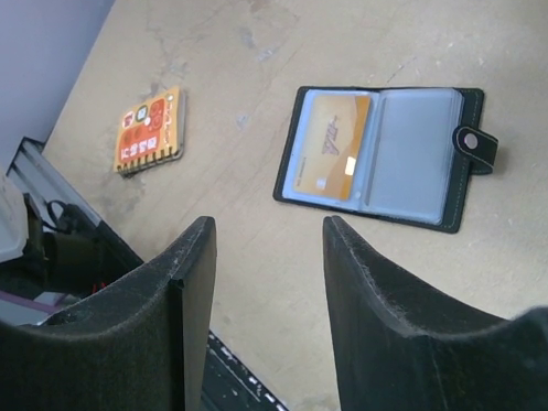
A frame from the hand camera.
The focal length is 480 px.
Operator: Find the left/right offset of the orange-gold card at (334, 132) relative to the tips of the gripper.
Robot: 51 mm right
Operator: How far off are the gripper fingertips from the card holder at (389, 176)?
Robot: 222 mm
